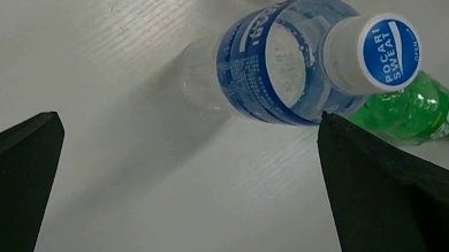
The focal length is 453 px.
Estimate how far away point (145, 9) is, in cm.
34.5
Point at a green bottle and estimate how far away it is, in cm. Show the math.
Position in the image: (414, 113)
Endpoints: (401, 142), (443, 86)
Span in the image = √((443 - 401)² + (142 - 86)²) = 70 px
Actual span ≈ 5.6 cm
Distance from the camera = focal length × actual span / span in the image = 453 × 5.6 / 70 = 36.2 cm
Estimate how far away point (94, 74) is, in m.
0.332
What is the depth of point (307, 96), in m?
0.196
